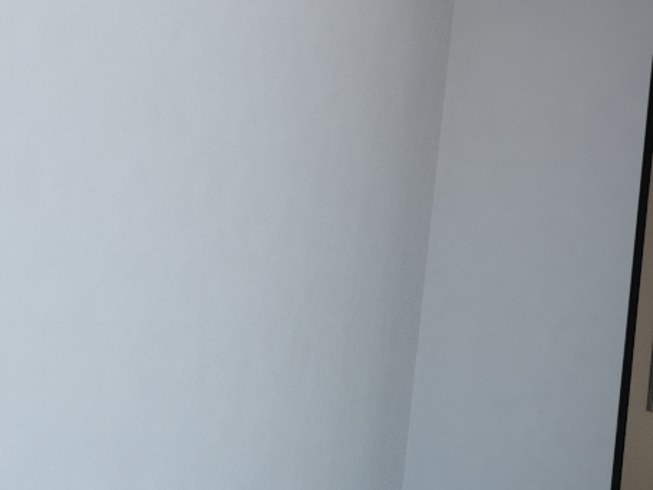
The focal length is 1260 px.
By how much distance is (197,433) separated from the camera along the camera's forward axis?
108 inches

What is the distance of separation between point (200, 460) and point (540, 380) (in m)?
2.06

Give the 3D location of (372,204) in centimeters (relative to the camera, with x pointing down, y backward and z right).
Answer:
(-13, -396, 15)

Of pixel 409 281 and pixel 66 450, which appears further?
pixel 409 281

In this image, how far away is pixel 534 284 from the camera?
4606mm

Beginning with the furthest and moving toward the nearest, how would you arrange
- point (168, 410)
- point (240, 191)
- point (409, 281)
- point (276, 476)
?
1. point (409, 281)
2. point (276, 476)
3. point (240, 191)
4. point (168, 410)

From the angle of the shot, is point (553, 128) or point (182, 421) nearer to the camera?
point (182, 421)

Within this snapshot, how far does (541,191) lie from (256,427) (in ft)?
6.39

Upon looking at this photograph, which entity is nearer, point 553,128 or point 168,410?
point 168,410

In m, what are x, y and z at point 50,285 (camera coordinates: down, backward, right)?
(0.07, -2.13, -0.45)

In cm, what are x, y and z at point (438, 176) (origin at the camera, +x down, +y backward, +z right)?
(-26, -478, 42)

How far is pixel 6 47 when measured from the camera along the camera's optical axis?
6.48 feet

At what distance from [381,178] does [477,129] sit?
33.8 inches

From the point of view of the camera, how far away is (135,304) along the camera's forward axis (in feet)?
7.97

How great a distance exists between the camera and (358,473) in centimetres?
402

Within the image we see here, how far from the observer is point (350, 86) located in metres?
3.66

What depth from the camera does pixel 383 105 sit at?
4.01m

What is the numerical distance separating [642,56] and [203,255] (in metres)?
2.48

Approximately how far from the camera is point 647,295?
687 cm

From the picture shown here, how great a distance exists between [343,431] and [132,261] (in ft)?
5.16

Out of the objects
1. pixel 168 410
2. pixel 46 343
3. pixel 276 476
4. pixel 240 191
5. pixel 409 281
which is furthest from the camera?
pixel 409 281

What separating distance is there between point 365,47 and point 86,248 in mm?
1717

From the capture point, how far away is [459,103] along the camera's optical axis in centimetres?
480
